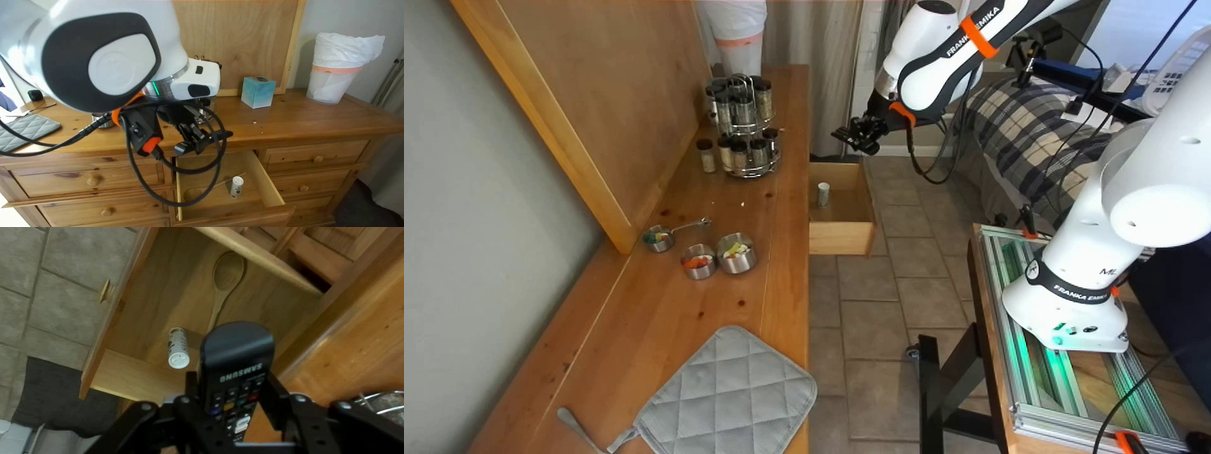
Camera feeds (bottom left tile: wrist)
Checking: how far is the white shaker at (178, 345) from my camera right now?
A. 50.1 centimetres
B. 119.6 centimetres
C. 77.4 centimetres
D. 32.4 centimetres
A
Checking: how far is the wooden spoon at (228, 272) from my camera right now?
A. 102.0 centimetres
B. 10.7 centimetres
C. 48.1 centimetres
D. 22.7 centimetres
C
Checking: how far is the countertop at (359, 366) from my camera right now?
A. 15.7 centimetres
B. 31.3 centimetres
B
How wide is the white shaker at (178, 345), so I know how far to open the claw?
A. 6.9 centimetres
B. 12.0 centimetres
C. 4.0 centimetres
C
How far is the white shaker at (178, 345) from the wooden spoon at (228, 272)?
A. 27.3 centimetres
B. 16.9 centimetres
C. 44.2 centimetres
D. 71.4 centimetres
B
